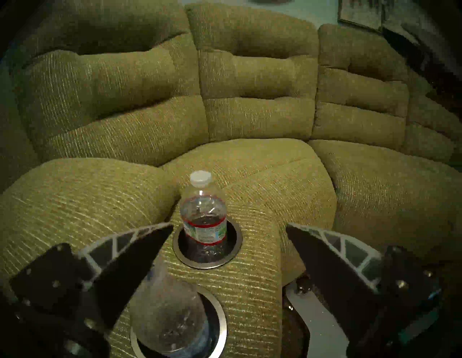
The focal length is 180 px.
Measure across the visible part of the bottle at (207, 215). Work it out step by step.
Real size ≈ 5.9 cm
Edge pixels: (182, 219), (226, 213)
Size in the image = √((226 − 182)² + (219 − 213)²) = 44 px
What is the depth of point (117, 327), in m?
0.158
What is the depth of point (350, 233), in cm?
58.2
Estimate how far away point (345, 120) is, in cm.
90.1
